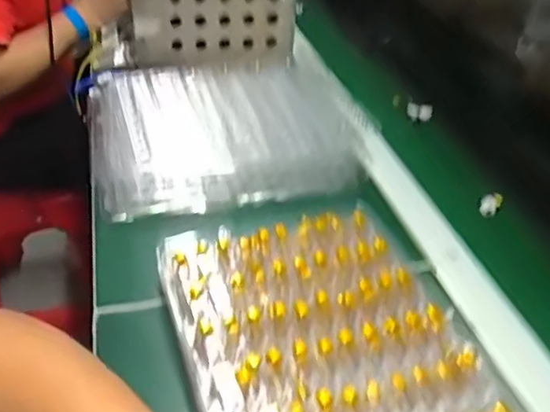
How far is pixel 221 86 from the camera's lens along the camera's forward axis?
653 mm

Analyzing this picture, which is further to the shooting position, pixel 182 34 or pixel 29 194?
pixel 29 194

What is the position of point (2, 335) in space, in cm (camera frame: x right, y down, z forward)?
(-16.9, 8.0, 34.6)

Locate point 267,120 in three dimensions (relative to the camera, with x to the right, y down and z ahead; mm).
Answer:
(-8, -90, 606)

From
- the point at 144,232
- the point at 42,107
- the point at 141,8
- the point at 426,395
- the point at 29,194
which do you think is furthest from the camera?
the point at 29,194

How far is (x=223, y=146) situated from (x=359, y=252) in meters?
0.186

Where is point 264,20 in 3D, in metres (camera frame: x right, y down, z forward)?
(-0.014, -0.235, 0.724)

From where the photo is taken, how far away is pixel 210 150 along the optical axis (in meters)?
0.577

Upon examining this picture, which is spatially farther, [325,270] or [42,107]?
[42,107]

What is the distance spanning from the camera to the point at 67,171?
3.618 feet

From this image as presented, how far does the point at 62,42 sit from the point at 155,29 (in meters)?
0.285

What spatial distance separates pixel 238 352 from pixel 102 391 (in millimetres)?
103

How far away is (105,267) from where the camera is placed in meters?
0.552

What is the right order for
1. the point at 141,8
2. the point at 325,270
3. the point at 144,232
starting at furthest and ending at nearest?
the point at 141,8 → the point at 144,232 → the point at 325,270

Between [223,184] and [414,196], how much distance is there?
0.189 metres

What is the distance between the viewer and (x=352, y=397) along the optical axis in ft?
1.216

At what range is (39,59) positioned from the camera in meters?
0.848

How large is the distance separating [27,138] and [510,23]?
3.194 feet

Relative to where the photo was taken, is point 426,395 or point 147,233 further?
point 147,233

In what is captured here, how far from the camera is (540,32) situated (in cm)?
88.4

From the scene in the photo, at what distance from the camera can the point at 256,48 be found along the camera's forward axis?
2.450 ft

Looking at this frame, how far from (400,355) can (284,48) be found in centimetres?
48.8

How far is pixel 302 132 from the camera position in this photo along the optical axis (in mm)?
594
